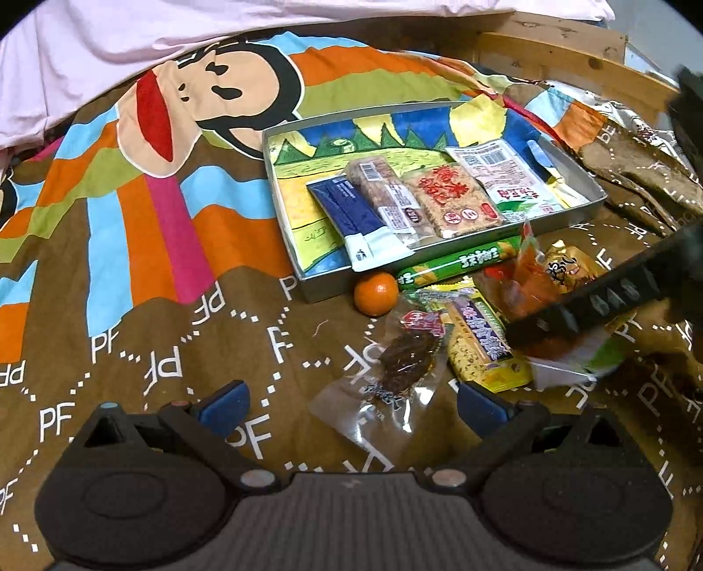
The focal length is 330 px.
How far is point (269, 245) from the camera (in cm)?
28.4
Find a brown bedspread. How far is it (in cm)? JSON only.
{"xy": [145, 334], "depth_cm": 19.2}
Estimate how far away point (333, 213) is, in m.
0.279
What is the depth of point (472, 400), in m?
0.118
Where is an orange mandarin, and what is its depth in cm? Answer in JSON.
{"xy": [377, 293], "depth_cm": 23.3}
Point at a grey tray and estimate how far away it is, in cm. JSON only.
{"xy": [308, 287], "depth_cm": 24.1}
